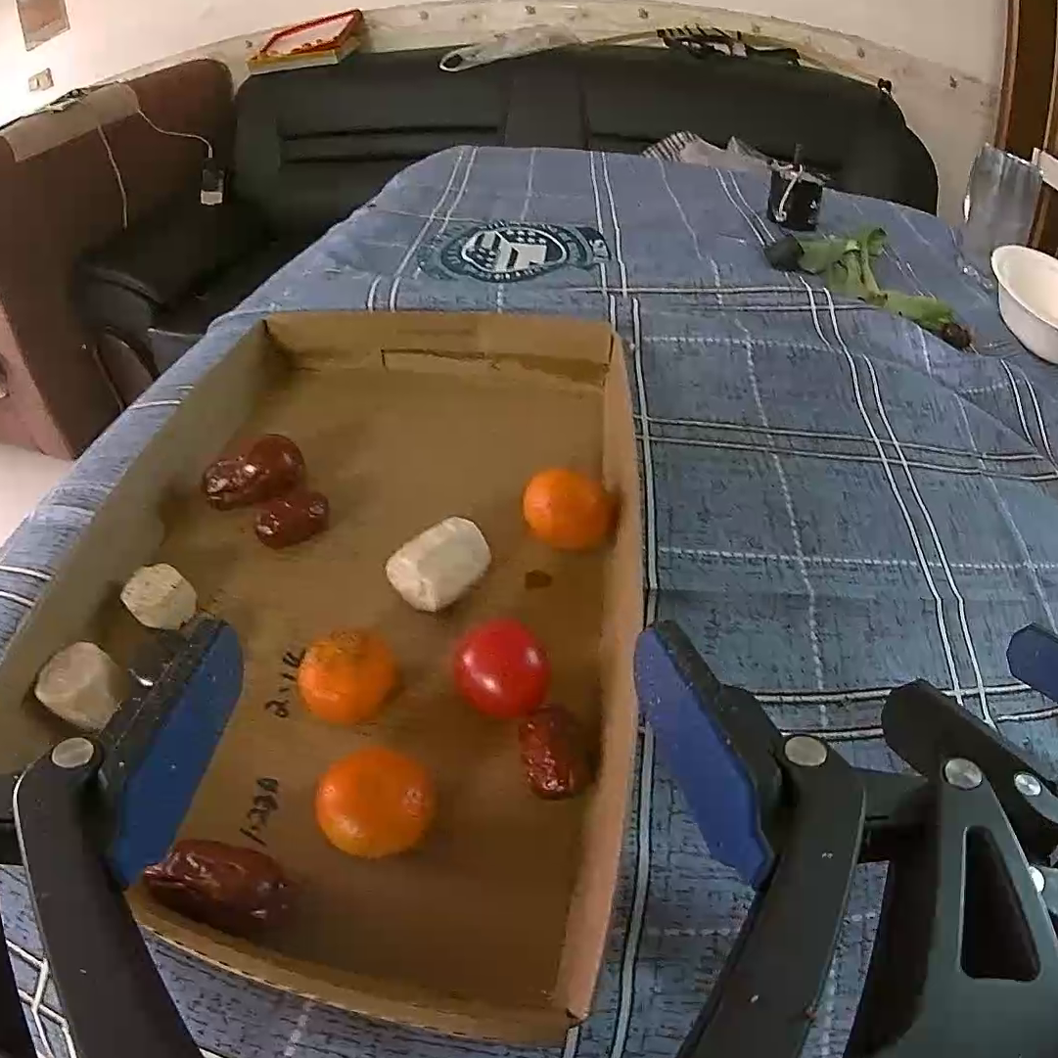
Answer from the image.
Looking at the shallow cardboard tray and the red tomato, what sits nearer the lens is the red tomato.
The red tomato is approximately 1.1 in in width.
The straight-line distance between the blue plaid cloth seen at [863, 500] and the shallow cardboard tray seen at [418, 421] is 9.0 in.
